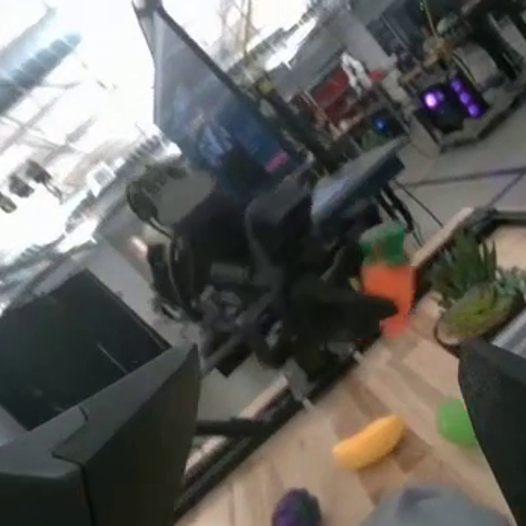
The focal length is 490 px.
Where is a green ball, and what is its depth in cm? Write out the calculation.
Location: (455, 430)
Endpoints: (446, 401), (460, 444)
Span in pixels = √((460 − 446)² + (444 − 401)²) = 45 px
Actual span ≈ 4.0 cm
Distance from the camera = focal length × actual span ÷ span in pixels = 490 × 4.0 ÷ 45 = 43.6 cm
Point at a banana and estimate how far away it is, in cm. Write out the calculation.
Location: (365, 448)
Endpoints: (338, 463), (403, 424)
Span in pixels = √((403 − 338)² + (463 − 424)²) = 76 px
Actual span ≈ 8.5 cm
Distance from the camera = focal length × actual span ÷ span in pixels = 490 × 8.5 ÷ 76 = 54.8 cm
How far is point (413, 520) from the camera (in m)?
0.37
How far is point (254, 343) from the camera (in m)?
0.38
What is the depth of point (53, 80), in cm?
376.0
